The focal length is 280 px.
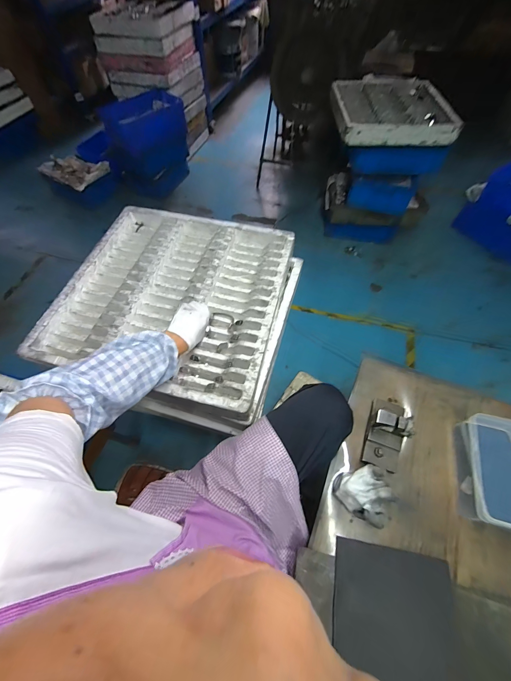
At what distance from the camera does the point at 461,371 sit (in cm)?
160.3

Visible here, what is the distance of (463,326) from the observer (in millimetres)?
1639

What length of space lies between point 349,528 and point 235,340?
43.2cm

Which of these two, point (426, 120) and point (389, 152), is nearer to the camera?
point (426, 120)

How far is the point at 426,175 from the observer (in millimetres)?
1618

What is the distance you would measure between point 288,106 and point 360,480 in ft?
8.700

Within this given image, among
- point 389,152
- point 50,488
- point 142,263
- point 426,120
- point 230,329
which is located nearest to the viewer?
point 50,488

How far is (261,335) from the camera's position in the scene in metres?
0.642

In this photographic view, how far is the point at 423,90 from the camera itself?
1.610 metres

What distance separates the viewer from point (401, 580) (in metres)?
0.456

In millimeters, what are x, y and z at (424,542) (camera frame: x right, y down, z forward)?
(291, 349, 478)

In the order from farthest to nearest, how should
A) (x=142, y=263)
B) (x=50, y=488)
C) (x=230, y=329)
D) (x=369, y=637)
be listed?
(x=142, y=263), (x=230, y=329), (x=369, y=637), (x=50, y=488)

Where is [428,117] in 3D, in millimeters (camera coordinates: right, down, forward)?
(899, -1165, 1442)

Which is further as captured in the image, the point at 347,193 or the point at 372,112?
the point at 347,193

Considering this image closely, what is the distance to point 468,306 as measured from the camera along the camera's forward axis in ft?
5.885

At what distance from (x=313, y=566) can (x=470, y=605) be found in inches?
9.72

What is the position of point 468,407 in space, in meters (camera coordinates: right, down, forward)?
(0.456, 0.143, 0.592)

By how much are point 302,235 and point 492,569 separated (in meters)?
1.914

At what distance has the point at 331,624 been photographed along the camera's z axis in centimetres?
42.8

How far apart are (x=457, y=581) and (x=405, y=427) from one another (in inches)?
9.85

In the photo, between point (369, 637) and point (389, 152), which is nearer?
point (369, 637)

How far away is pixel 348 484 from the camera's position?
470mm

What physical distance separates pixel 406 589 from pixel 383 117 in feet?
6.141
